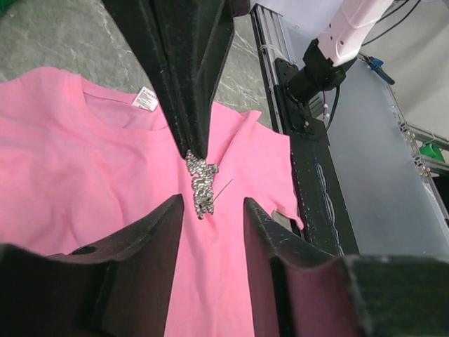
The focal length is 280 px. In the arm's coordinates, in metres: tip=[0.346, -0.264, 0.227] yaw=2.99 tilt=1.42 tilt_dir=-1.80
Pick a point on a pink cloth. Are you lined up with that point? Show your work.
Pink cloth: at (91, 161)
Where the gripper would land, going straight down: (136, 265)
Gap right in the picture ≈ -0.074 m
Gap up in the picture ≈ 0.110 m
Picture right, in the arm's axes = (cos(yaw), sin(yaw)) = (cos(2.99), sin(2.99)) = (-0.989, 0.151)
Picture up, in the arm's axes = (-sin(yaw), cos(yaw)) = (-0.151, -0.989)
Move = gap right × picture right + gap up × picture up = -0.074 × (-0.989, 0.151) + 0.110 × (-0.151, -0.989) = (0.057, -0.120) m
Target = tip + move = (0.346, -0.264) + (0.057, -0.120) = (0.403, -0.384) m
Length of the move = √(0.057² + (-0.120)²) = 0.133 m
Lined up (within 0.02 m)? 0.133 ≥ 0.02, so no
